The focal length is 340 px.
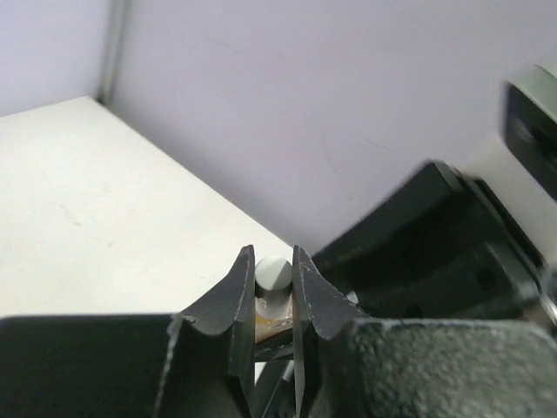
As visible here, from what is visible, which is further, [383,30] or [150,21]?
[150,21]

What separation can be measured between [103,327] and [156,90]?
34.64 inches

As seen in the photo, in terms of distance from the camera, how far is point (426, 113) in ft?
2.015

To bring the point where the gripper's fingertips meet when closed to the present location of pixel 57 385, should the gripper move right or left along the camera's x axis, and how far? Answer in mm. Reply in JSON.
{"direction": "left", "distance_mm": 19}

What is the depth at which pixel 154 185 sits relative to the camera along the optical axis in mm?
744

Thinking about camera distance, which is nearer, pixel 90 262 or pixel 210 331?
pixel 210 331

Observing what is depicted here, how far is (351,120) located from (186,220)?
394mm

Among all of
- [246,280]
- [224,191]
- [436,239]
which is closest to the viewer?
[246,280]

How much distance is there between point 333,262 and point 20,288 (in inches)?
20.49

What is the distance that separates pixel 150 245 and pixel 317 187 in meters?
0.374

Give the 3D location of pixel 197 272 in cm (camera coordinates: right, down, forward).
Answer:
(-15.8, 11.0, 65.0)

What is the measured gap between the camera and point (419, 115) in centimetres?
61.9

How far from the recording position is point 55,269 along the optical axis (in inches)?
20.92

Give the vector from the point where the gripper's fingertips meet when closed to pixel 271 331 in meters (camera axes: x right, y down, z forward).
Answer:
(-0.003, 0.038, 0.013)

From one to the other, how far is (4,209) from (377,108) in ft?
2.195

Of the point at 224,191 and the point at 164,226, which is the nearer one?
the point at 164,226

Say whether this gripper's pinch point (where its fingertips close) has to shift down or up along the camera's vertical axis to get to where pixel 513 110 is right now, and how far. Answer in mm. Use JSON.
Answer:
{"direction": "up", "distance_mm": 58}

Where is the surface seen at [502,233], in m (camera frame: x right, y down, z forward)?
(0.094, 0.008, 0.143)

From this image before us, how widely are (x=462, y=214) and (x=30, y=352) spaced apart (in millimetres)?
166

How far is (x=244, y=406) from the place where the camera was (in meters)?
0.075

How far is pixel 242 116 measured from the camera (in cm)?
75.8

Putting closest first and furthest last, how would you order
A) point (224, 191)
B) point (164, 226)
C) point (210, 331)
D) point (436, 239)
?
point (210, 331) < point (436, 239) < point (164, 226) < point (224, 191)

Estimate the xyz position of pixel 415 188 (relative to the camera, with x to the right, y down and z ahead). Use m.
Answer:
(0.065, -0.012, 0.164)

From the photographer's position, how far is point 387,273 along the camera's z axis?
0.621 feet

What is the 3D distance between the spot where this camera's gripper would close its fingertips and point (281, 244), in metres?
0.661

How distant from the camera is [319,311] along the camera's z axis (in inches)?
3.17

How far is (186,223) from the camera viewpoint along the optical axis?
0.717 meters
